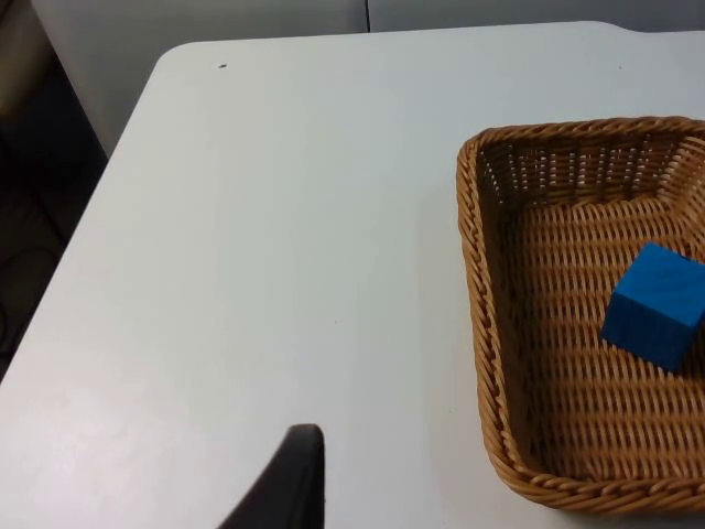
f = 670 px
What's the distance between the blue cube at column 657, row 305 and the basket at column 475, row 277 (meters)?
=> 0.109 m
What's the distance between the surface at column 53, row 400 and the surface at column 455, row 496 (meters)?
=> 0.294 m
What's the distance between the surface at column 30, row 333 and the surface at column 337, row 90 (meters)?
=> 0.383 m
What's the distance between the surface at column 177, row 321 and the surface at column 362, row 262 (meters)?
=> 0.153 m
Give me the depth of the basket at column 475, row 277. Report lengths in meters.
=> 0.441 m
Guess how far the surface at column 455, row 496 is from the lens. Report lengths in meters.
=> 0.413 m
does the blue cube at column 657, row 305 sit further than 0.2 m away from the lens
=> yes
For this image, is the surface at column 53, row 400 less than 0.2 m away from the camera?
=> no
